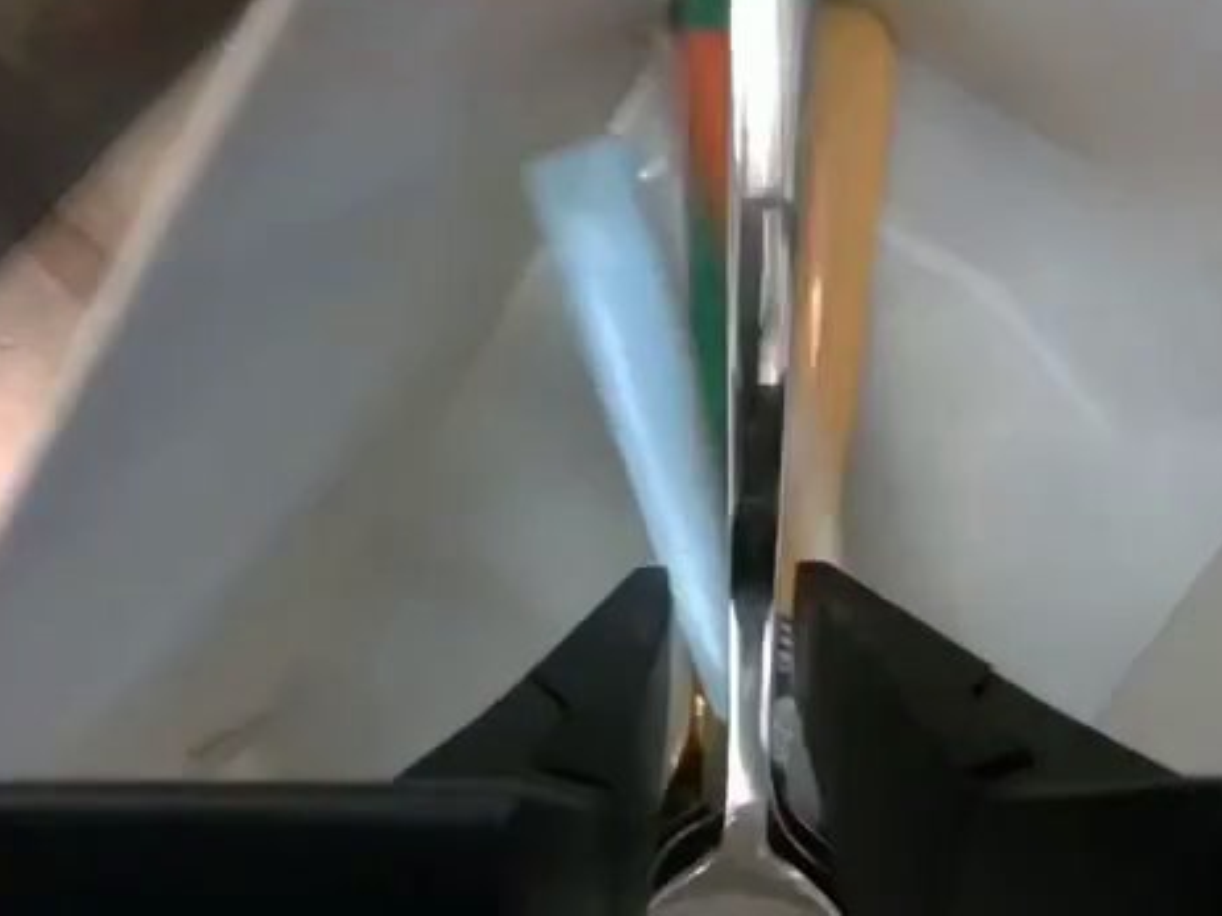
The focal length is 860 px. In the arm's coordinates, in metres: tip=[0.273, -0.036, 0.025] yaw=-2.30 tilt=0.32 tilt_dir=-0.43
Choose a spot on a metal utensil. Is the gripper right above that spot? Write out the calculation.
Metal utensil: at (758, 283)
Where the gripper would land: (732, 598)
Offset right in the picture: about 0.002 m
Offset up in the picture: about 0.041 m
Picture right, in the arm's axes = (cos(yaw), sin(yaw)) = (cos(-2.30), sin(-2.30)) = (-0.666, -0.746)
Picture up, in the arm's axes = (-sin(yaw), cos(yaw)) = (0.746, -0.666)
Move = offset right * picture right + offset up * picture up = 0.002 * (-0.666, -0.746) + 0.041 * (0.746, -0.666) = (0.029, -0.029) m
Goal = tip + move = (0.273, -0.036) + (0.029, -0.029) = (0.302, -0.065) m
Length of the move = sqrt(0.029^2 + (-0.029)^2) = 0.041 m
Lined up (within 0.02 m)? 0.041 >= 0.02, so no
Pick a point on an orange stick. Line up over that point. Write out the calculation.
Orange stick: at (837, 230)
Where the gripper would land: (732, 598)
Offset right in the picture: about 0.016 m
Offset up in the picture: about 0.052 m
Picture right, in the arm's axes = (cos(yaw), sin(yaw)) = (cos(-2.30), sin(-2.30)) = (-0.666, -0.746)
Picture up, in the arm's axes = (-sin(yaw), cos(yaw)) = (0.746, -0.666)
Move = offset right * picture right + offset up * picture up = 0.016 * (-0.666, -0.746) + 0.052 * (0.746, -0.666) = (0.028, -0.047) m
Goal = tip + move = (0.273, -0.036) + (0.028, -0.047) = (0.301, -0.083) m
Length of the move = sqrt(0.028^2 + (-0.047)^2) = 0.055 m
Already lined up (within 0.02 m)? 0.055 >= 0.02, so no
